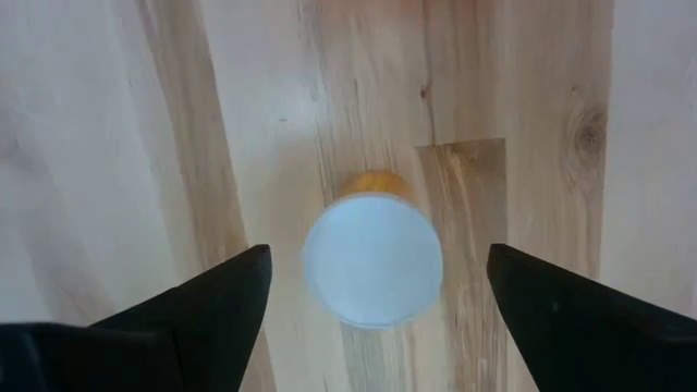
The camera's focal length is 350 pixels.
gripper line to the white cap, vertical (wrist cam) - Up by 3 mm
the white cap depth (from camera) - 109 mm
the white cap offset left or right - Left by 4 mm
